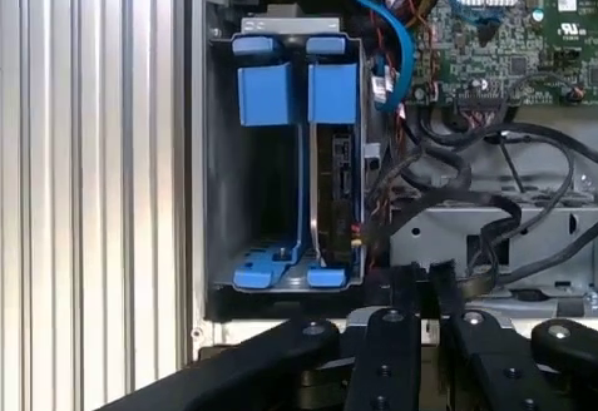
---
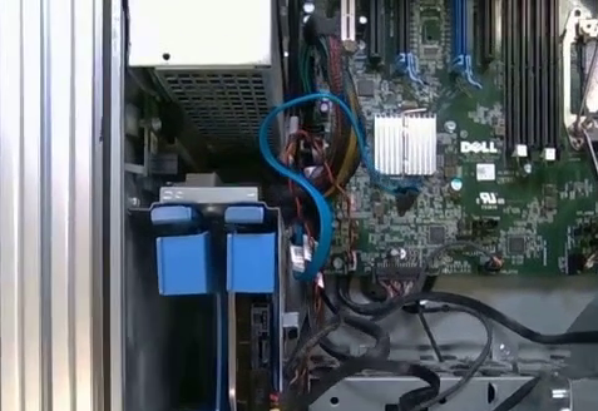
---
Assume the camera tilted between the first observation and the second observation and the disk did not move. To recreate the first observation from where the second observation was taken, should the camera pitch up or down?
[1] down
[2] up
[1]
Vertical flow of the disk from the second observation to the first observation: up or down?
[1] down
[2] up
[2]
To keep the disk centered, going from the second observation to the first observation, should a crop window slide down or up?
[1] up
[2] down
[1]
